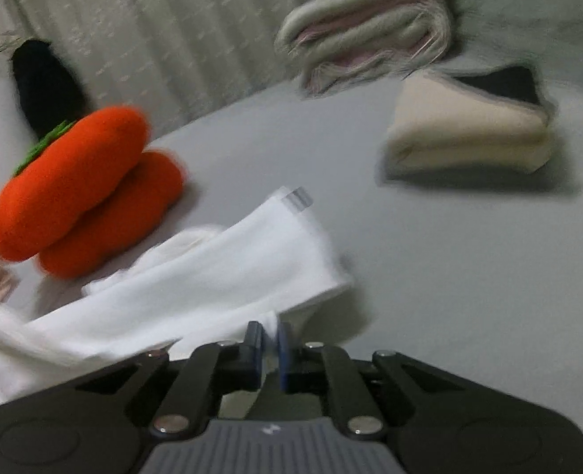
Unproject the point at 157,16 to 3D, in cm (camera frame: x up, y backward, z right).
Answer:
(154.8, -179.3, -89.4)

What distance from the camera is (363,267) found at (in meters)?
0.28

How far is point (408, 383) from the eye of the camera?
0.233 ft

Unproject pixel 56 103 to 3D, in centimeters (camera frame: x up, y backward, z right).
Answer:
(101.6, -184.4, -170.4)

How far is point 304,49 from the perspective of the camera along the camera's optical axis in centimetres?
79.2

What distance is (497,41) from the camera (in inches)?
23.44

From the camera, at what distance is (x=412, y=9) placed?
2.279ft

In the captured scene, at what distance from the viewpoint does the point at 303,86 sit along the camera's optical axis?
90.5 centimetres

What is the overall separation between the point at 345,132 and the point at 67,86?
2.38 metres

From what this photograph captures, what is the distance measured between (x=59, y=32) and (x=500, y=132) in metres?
2.87

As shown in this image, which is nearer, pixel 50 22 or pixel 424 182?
pixel 424 182

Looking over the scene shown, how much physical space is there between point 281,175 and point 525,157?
13.52 inches

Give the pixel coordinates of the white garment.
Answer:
(222, 274)

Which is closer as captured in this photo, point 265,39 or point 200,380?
point 200,380

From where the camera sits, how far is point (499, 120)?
0.786ft

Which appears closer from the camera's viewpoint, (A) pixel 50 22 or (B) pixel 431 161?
(B) pixel 431 161

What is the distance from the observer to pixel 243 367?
0.09 metres

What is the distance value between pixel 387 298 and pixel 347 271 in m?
0.05
